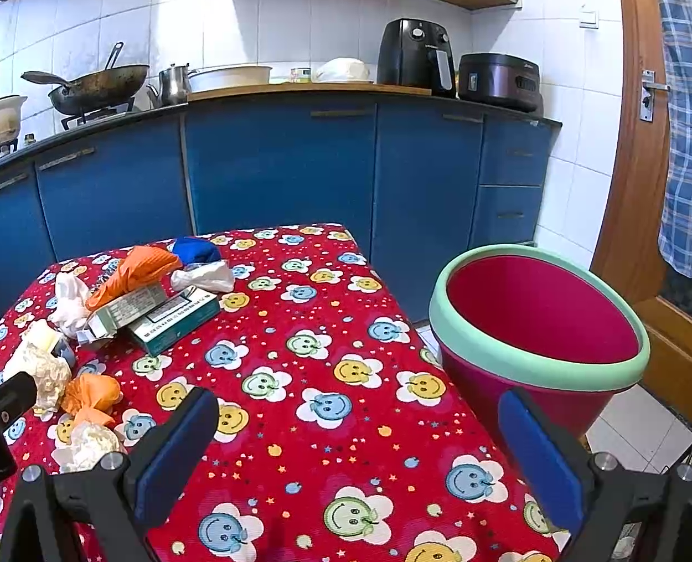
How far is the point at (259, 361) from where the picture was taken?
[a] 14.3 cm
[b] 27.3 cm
[b]
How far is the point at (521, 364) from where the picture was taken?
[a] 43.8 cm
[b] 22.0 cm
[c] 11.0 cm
[b]
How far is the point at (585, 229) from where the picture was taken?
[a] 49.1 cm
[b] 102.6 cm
[b]
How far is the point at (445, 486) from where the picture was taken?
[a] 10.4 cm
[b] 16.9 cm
[b]
